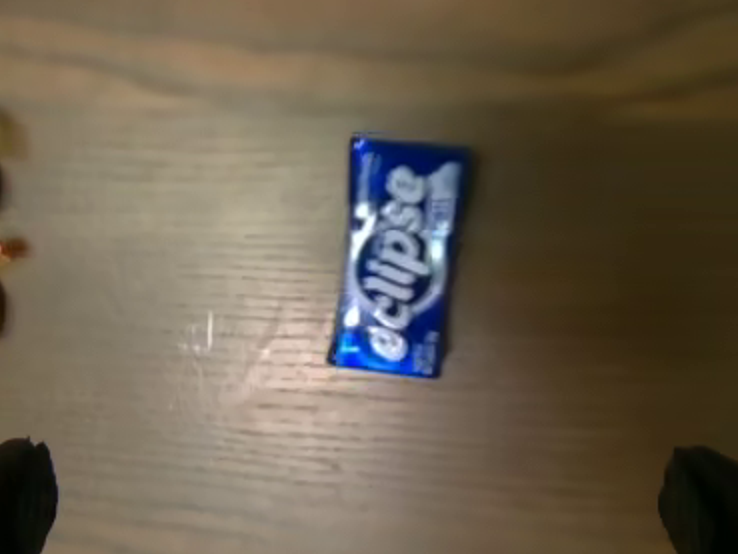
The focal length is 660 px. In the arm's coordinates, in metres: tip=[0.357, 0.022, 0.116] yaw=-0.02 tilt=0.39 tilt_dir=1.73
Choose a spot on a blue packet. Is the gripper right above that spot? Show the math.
Blue packet: pixel (403, 255)
Spot straight below the gripper: (394, 302)
Error right in the image ≈ 0.003 m
Error up in the image ≈ 0.015 m
Image right, in the arm's axes = (cos(yaw), sin(yaw)) = (cos(-0.02), sin(-0.02)) = (1.000, -0.020)
Image up, in the arm's axes = (-sin(yaw), cos(yaw)) = (0.020, 1.000)
Move = error right · image right + error up · image up = 0.003 · (1.000, -0.020) + 0.015 · (0.020, 1.000) = (0.003, 0.015) m
New position = tip + move = (0.357, 0.022) + (0.003, 0.015) = (0.360, 0.037) m
Distance to move = √(0.003² + 0.015²) = 0.015 m
Lined up (within 0.02 m)? 0.015 < 0.02, so yes
